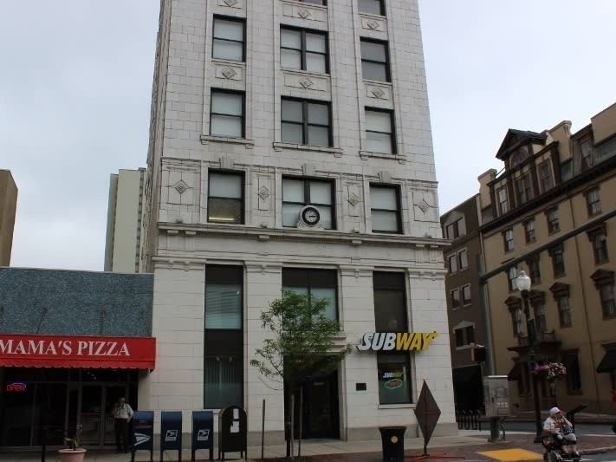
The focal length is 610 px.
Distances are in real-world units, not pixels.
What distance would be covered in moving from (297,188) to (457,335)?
117 feet

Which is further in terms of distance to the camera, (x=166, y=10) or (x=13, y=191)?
(x=166, y=10)

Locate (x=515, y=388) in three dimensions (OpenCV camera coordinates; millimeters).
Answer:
(16234, 12312, 47863)

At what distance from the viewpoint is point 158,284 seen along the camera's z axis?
22941mm

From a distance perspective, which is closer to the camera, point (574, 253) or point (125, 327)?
point (125, 327)

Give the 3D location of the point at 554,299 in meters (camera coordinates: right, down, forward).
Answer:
(18.11, 5.02, 44.97)

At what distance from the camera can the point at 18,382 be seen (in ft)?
70.9

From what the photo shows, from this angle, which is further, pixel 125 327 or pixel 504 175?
pixel 504 175

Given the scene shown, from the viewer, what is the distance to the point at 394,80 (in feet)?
95.8

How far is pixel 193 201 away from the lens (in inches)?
959

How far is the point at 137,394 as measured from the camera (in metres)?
22.6

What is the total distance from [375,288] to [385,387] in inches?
161

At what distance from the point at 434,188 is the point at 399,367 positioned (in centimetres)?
830

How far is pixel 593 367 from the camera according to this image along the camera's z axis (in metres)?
40.6

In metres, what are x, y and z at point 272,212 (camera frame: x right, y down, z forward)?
(-1.46, -0.75, 25.18)

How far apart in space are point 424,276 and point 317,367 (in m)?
9.42

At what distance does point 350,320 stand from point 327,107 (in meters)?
9.84

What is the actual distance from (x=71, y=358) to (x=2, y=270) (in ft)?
14.5

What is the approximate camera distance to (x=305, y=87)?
90.6 ft

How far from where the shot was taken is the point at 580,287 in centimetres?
4253

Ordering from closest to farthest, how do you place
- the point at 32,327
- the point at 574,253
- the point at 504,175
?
the point at 32,327 → the point at 574,253 → the point at 504,175

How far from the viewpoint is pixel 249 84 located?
87.4ft

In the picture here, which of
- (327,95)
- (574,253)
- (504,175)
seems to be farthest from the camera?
(504,175)
